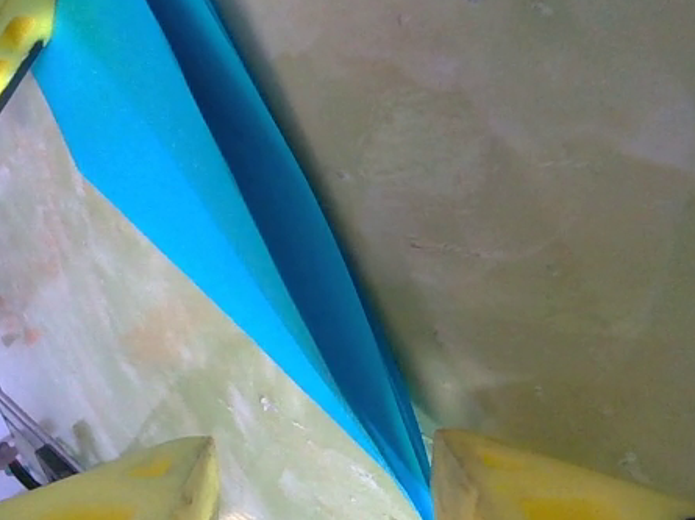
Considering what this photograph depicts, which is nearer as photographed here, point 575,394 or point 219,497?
point 575,394

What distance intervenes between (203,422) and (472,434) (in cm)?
11.7

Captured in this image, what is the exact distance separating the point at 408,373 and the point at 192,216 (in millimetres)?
54

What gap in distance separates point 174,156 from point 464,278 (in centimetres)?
6.3

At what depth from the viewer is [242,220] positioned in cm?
10.7

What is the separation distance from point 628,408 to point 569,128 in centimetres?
3.4

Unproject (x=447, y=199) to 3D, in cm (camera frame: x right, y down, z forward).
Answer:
(1.3, -0.8, 8.0)

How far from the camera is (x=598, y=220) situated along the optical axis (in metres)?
0.066

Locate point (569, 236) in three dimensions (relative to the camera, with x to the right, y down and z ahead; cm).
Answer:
(2.5, -0.3, 7.0)

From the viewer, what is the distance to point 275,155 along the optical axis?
0.319 ft

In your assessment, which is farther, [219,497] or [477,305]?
[219,497]

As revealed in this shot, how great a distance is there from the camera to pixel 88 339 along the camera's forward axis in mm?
249

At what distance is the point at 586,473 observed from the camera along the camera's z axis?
7.7 centimetres

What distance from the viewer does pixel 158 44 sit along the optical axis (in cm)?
10.2

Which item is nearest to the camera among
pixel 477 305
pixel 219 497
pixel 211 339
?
pixel 477 305

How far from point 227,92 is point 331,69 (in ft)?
0.073

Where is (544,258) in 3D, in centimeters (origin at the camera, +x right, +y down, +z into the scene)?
(2.3, 0.0, 7.3)

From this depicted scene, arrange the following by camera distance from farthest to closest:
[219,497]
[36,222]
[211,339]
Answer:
[36,222] > [219,497] > [211,339]

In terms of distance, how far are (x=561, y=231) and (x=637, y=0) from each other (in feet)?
0.084

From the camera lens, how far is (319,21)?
0.082 metres

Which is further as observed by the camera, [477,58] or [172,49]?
[172,49]

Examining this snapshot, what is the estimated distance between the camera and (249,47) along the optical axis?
95 mm

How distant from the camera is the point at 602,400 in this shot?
0.252 feet
